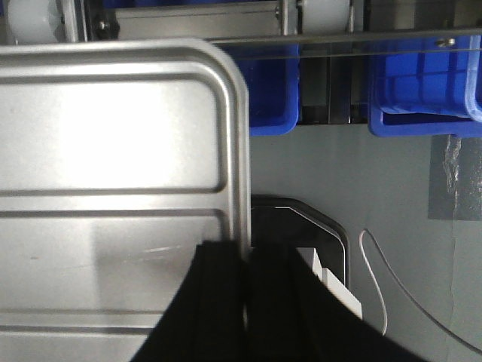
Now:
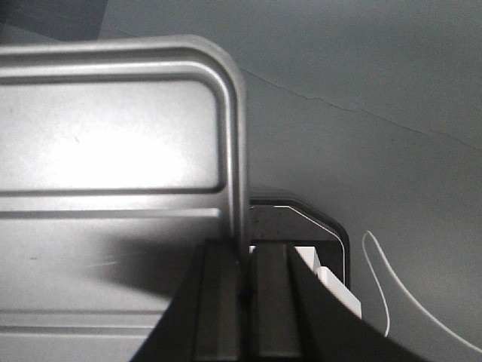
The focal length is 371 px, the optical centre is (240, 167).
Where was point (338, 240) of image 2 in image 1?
[338, 241]
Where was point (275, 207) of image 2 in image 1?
[276, 208]
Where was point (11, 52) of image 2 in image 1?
moved
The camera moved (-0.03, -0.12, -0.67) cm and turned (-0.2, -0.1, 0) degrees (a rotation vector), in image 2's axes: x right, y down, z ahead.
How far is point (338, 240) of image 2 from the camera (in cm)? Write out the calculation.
Match in image 1: (338, 241)
Lens distortion: small
Corrected for the turn = (338, 241) rotated by (0.2, 0.1, 0) degrees = (339, 240)
Parallax in x = 339 − 338 = 1 px, too small to triangulate
Depth ≈ 86.8 cm
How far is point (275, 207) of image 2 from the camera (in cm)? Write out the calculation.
Match in image 1: (276, 208)
Lens distortion: small
Corrected for the turn = (276, 208) rotated by (0.2, 0.1, 0) degrees = (277, 207)
Parallax in x = 277 − 275 = 2 px, too small to triangulate
Depth ≈ 89.7 cm
